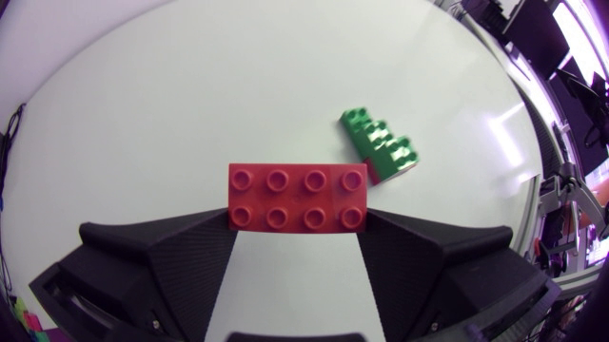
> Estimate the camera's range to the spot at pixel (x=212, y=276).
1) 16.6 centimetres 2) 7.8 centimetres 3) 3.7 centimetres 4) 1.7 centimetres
2) 7.8 centimetres
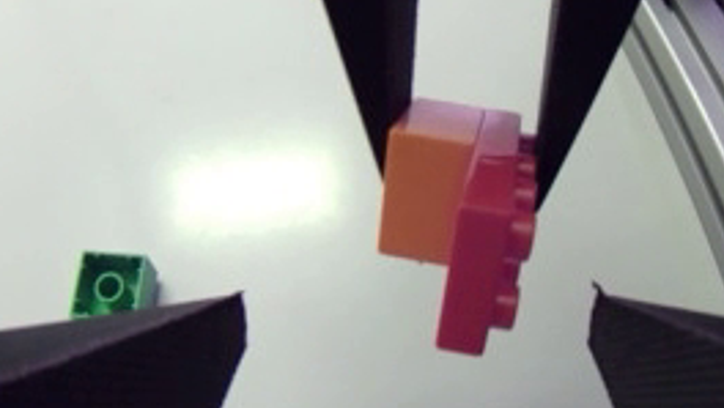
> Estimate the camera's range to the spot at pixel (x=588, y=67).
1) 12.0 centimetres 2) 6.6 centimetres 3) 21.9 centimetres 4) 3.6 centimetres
1) 12.0 centimetres
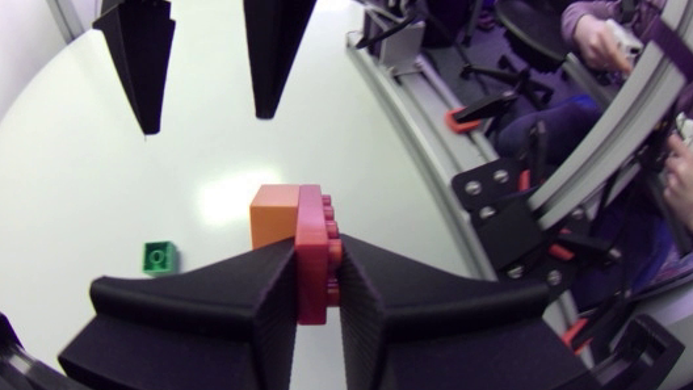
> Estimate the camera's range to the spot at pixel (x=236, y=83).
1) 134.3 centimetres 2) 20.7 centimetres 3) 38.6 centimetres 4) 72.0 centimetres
3) 38.6 centimetres
